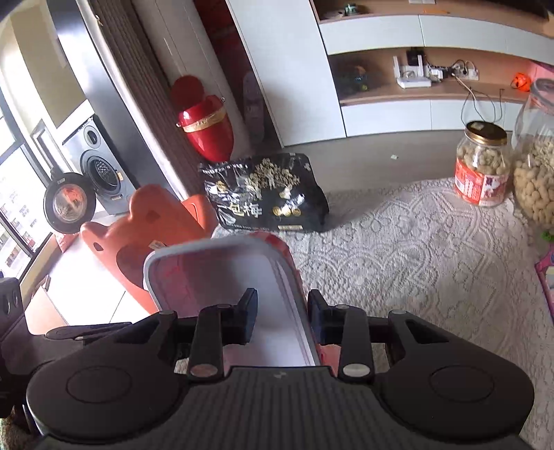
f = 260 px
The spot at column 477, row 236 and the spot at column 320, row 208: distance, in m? 0.298
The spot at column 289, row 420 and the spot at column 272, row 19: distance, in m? 1.610
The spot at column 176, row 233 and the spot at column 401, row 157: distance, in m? 1.202
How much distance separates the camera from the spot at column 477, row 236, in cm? 35.6
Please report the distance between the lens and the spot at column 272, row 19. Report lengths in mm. 1075
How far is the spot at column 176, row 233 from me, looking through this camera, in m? 0.628
